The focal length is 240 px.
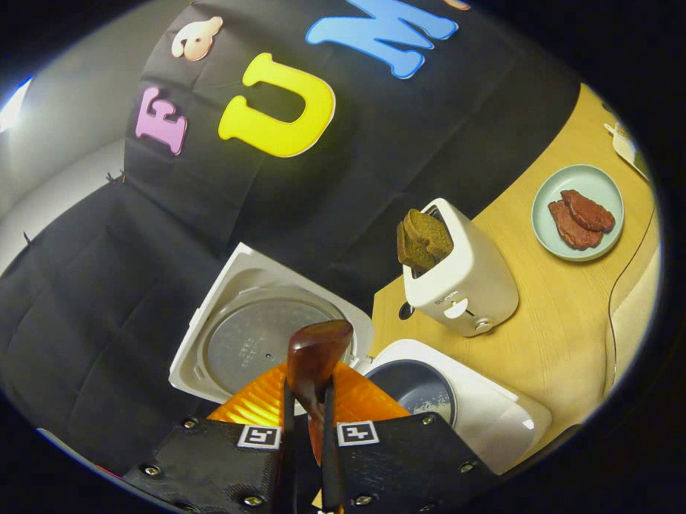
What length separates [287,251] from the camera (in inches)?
31.15

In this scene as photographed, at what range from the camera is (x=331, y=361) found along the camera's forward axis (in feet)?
0.302

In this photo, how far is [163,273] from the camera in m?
0.748

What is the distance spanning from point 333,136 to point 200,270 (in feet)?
2.518

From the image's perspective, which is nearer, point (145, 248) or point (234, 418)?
point (234, 418)

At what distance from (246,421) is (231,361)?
0.198 metres

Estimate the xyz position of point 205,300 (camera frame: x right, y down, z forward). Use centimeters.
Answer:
(-14.5, 5.4, 21.8)

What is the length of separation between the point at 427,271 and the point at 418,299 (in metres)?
0.050

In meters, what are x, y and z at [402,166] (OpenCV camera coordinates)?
(0.156, -0.252, 0.537)

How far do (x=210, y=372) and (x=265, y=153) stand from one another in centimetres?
60.1

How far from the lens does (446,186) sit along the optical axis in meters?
0.548

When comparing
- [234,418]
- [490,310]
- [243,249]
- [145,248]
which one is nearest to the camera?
[234,418]

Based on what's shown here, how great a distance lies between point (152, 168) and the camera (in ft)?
2.136

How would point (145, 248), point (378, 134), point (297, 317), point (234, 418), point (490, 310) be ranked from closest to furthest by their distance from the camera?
point (234, 418) → point (297, 317) → point (490, 310) → point (378, 134) → point (145, 248)

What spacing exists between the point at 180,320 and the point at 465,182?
3.517 feet

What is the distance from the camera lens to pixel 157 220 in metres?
0.772

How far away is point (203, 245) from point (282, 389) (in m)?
0.936

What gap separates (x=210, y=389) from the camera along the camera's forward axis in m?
0.214

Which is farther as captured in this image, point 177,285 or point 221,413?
point 177,285

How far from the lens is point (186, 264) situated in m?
0.823

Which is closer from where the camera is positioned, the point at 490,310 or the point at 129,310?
the point at 490,310

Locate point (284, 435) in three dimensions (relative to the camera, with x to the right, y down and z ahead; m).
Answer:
(-0.017, 0.073, 0.060)

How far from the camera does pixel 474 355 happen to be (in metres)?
0.335
